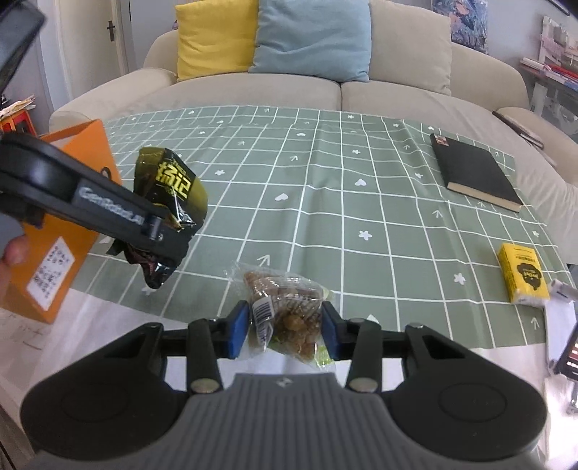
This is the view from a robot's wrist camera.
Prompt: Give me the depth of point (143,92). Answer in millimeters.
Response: 835 mm

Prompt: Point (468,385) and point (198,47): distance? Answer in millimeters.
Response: 1250 mm

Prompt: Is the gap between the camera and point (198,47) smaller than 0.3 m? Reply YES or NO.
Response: NO

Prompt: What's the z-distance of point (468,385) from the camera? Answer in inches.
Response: 1.9 in

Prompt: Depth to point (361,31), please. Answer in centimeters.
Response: 71.8 cm

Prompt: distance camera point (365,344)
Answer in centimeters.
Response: 7.7 cm

